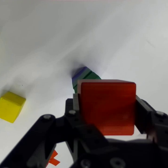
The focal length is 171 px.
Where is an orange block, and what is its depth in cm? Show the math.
Pixel: (108, 107)
Edges: (107, 80), (107, 135)
Apparent span = 135 - 80 = 55 px
Real span ≈ 5.0 cm
Distance from the camera = focal length * real span / apparent span = 171 * 5.0 / 55 = 15.5 cm
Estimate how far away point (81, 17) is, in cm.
38.7
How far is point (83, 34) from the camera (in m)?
0.395
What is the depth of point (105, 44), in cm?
40.3
